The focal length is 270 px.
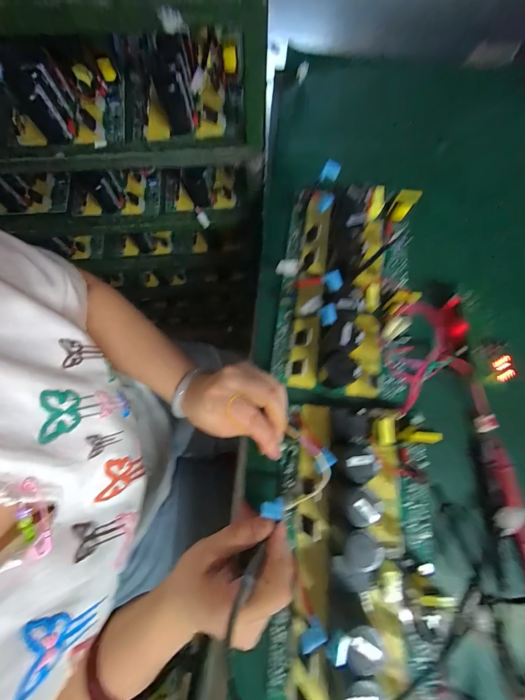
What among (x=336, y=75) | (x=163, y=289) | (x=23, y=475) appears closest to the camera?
(x=23, y=475)

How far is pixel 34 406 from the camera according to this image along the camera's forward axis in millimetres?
196

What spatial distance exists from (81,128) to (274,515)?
0.459m

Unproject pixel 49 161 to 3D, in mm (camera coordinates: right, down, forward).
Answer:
(-251, -222, 320)

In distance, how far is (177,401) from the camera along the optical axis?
0.303 m

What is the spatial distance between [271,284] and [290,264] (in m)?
0.044

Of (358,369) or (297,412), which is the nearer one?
(358,369)

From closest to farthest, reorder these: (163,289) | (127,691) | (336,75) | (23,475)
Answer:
1. (23,475)
2. (127,691)
3. (336,75)
4. (163,289)

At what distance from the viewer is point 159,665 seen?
22.9cm

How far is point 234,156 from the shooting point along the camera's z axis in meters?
0.326

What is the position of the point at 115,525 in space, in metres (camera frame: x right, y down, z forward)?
(-0.137, 0.163, 0.253)

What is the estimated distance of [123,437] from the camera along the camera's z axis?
0.863 ft

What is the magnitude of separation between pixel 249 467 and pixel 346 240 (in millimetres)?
249

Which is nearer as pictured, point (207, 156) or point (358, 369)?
point (358, 369)

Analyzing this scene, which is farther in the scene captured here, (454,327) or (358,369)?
(454,327)

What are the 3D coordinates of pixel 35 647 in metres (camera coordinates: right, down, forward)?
(-0.153, 0.200, 0.183)

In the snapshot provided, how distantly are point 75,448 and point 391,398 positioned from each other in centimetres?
29.4

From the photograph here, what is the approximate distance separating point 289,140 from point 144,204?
0.251m

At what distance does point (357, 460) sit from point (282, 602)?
0.109 meters

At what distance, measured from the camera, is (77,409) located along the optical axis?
8.77 inches

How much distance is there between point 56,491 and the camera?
213mm

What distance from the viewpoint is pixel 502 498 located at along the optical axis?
24.8cm

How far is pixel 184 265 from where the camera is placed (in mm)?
588
